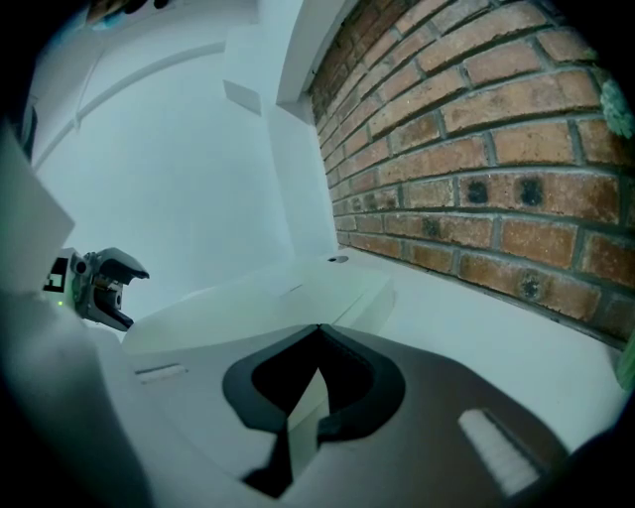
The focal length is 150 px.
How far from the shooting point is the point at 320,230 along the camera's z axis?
62.5cm

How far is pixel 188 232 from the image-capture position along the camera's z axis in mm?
504

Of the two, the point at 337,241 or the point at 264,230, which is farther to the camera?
the point at 337,241

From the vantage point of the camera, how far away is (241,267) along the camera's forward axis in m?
0.59

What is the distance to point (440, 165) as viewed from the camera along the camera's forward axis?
18.4 centimetres

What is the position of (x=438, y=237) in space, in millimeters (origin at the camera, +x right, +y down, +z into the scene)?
(212, -25, 228)

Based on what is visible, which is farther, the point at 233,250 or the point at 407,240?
the point at 233,250

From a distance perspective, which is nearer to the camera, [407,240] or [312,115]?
[407,240]

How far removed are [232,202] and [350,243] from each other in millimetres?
492

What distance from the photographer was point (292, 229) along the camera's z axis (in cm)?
59.7

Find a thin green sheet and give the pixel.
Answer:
(310, 407)

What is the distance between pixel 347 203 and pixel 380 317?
1.316 ft

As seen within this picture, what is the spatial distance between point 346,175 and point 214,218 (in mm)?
531

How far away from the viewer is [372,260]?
392 millimetres

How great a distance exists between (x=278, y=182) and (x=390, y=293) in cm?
55.9

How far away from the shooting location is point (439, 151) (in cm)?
17.5

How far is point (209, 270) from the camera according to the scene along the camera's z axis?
0.56 metres

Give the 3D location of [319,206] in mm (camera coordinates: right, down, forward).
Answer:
(-2, -187, 605)
